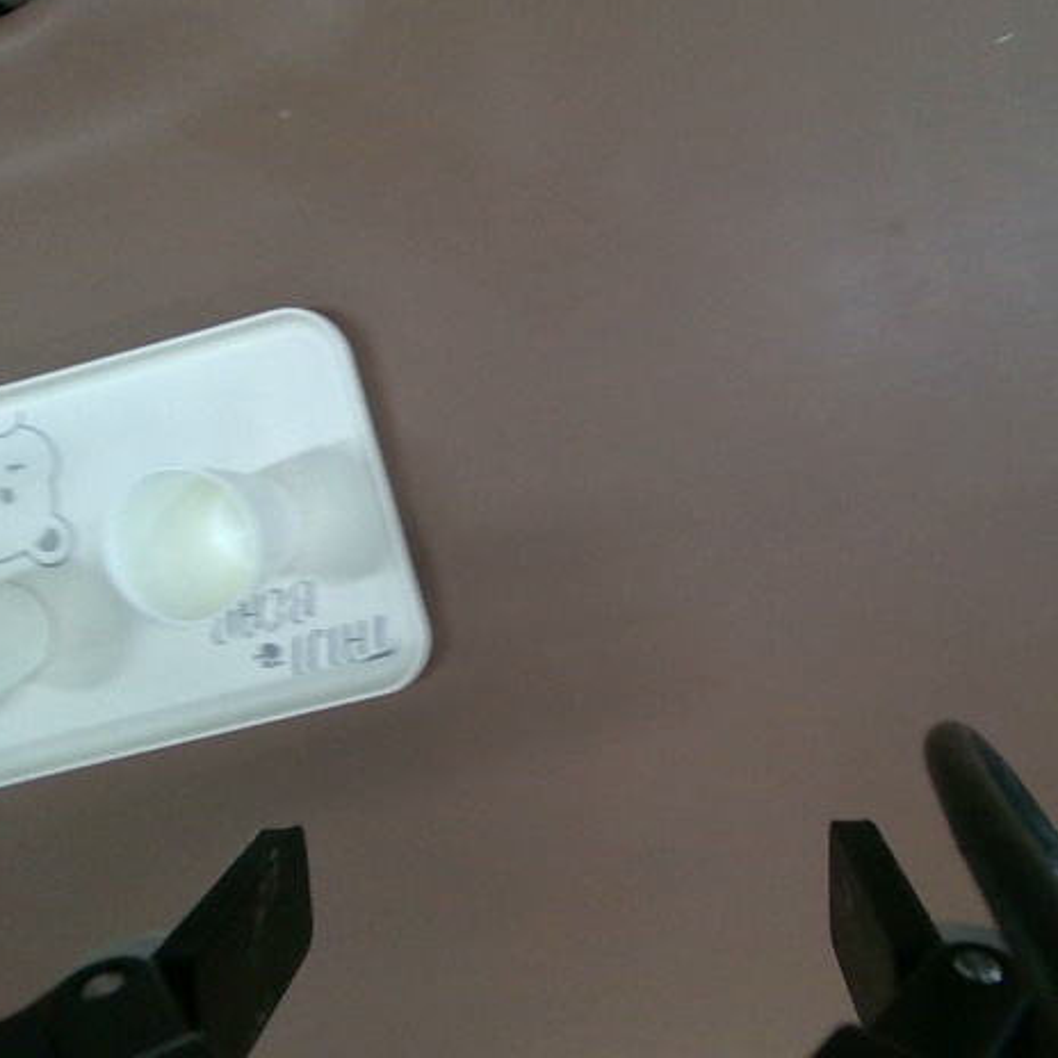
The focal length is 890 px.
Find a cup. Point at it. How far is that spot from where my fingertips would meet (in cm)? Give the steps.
Where the fingertips would meet: at (567, 835), depth ~ 16.4 cm
Cup: at (192, 534), depth ~ 46.4 cm
Ahead = object depth - fingertip depth = 46.4 - 16.4 = 30.0 cm
Right of the fingertips ~ -21.8 cm
Down from the fingertips ~ -4.9 cm
Total distance = sqrt(ahead**2 + right**2 + down**2) = sqrt(30.0**2 + (-21.8)**2 + (-4.9)**2) = 37.4 cm
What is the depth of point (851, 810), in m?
0.51
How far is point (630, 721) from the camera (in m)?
0.51
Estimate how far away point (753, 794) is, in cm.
50.9
